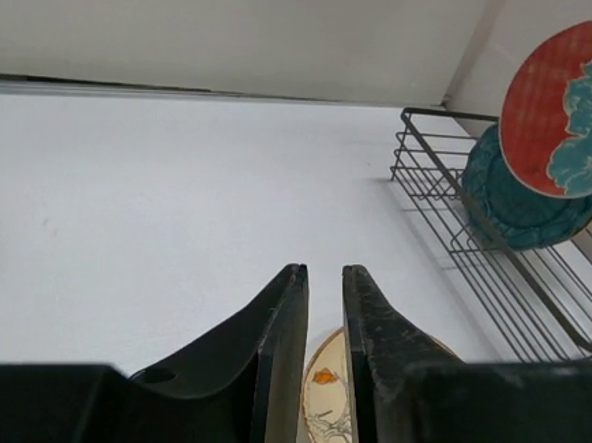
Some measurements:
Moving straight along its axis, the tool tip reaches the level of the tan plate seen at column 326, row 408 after 83 mm.
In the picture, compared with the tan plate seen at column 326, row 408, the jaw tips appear higher.
